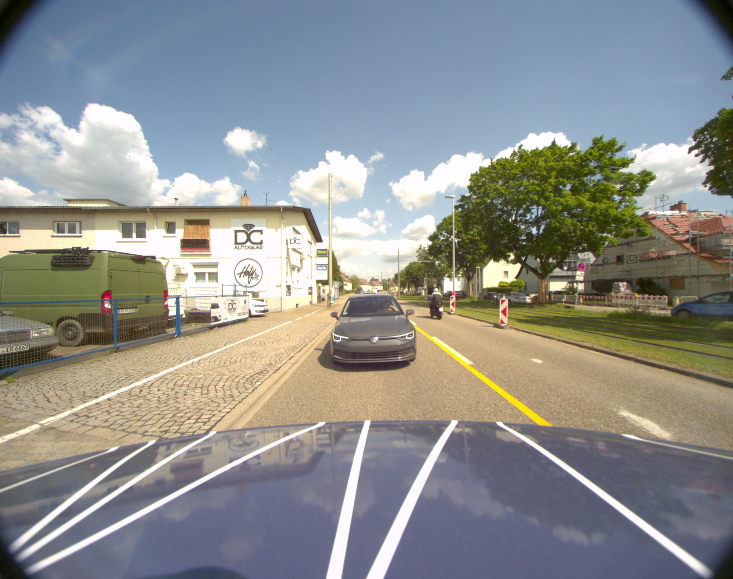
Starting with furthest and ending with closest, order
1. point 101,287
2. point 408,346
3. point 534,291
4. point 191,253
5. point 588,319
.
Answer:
1. point 534,291
2. point 191,253
3. point 588,319
4. point 101,287
5. point 408,346

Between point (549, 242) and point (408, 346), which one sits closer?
point (408, 346)

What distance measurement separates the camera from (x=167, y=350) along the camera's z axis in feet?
23.1

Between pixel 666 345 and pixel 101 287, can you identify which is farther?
pixel 666 345

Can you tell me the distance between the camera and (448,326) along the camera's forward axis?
37.6 feet

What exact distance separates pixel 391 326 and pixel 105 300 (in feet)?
24.6

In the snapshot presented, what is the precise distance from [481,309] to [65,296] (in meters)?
22.9

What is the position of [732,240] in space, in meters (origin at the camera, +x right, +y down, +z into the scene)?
(31.48, -4.48, 22.21)

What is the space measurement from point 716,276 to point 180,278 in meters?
41.4

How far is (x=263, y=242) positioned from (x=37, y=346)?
45.9ft

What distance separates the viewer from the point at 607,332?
10.1m

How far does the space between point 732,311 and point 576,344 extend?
1002 cm

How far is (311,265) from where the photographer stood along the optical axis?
26.0 m

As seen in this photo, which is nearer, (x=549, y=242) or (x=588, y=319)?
(x=588, y=319)

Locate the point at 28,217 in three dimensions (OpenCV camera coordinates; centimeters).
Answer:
(-2361, -522, 1793)

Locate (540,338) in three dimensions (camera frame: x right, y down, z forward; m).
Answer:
(5.68, 1.51, 8.47)

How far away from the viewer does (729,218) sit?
27.1m

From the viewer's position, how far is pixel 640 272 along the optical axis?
90.9 ft

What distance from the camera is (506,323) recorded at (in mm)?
12451

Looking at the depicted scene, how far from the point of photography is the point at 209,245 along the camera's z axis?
697 inches

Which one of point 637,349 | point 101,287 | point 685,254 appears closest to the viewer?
point 101,287

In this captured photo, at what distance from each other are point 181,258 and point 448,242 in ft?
105

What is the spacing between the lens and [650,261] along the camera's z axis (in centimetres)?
2578
